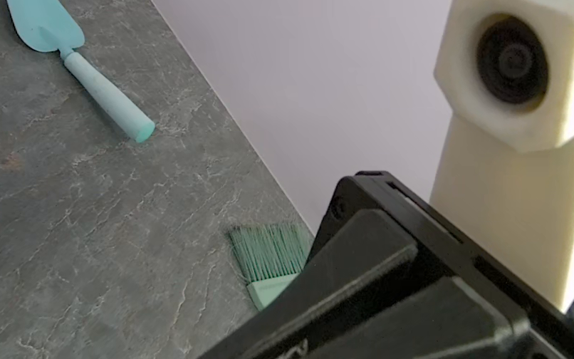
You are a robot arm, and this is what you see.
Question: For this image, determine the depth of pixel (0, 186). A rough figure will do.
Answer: 0.38 m

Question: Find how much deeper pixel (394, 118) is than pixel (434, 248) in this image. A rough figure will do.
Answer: 0.51 m

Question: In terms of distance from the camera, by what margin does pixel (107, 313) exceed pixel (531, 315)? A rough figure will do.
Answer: 0.27 m

